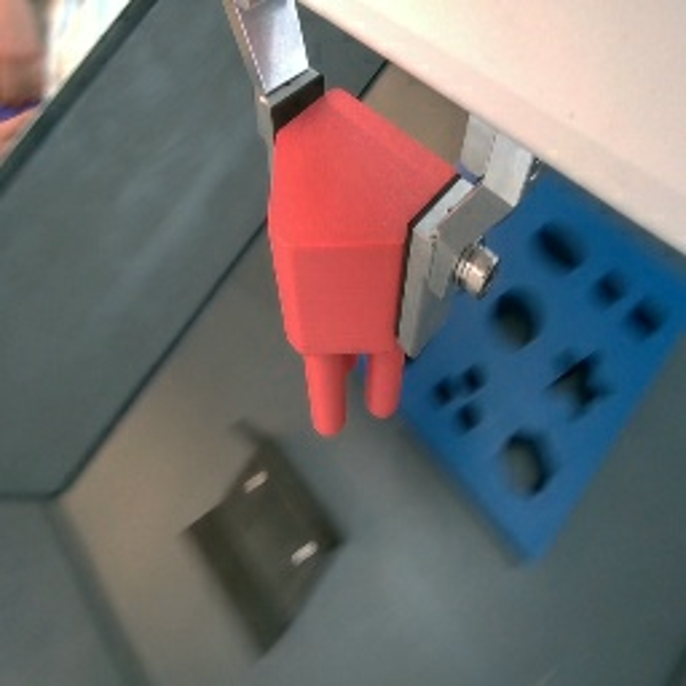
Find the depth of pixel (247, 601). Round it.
I'd say 40 cm.
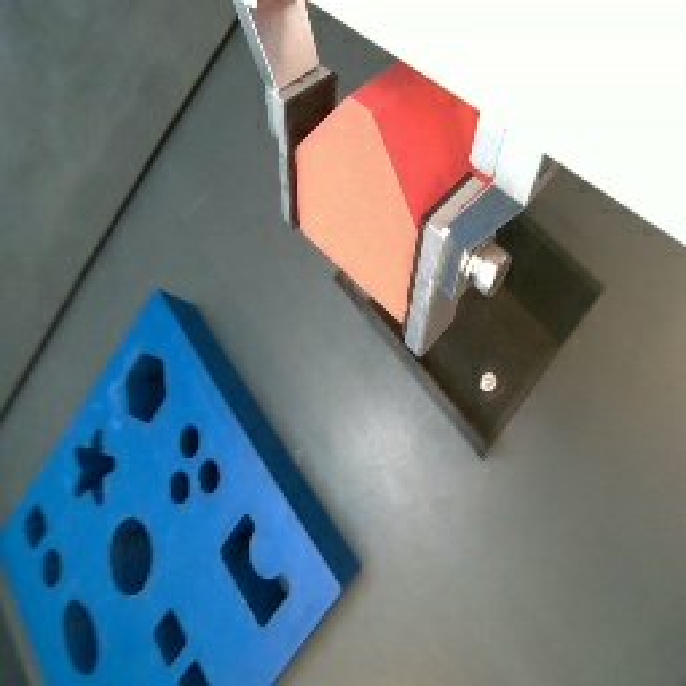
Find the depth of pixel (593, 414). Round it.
I'd say 27 cm.
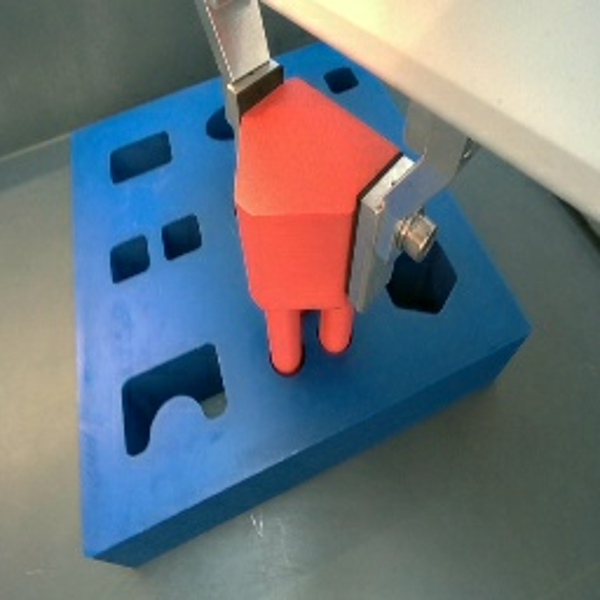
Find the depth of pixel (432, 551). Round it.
I'd say 19 cm.
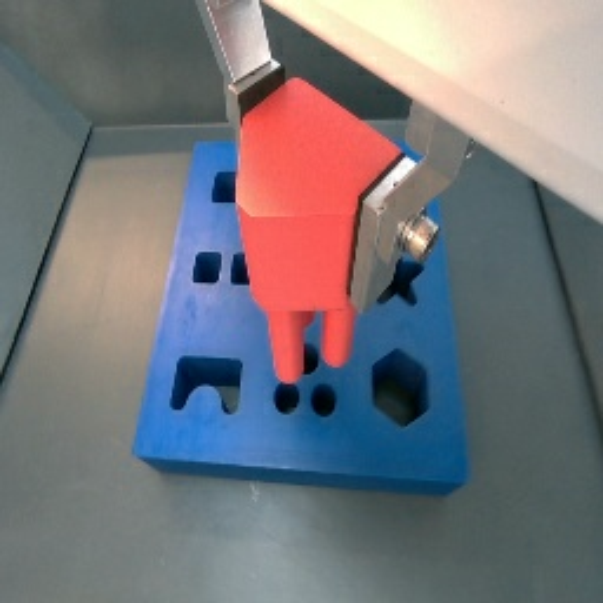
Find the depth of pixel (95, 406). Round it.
I'd say 32 cm.
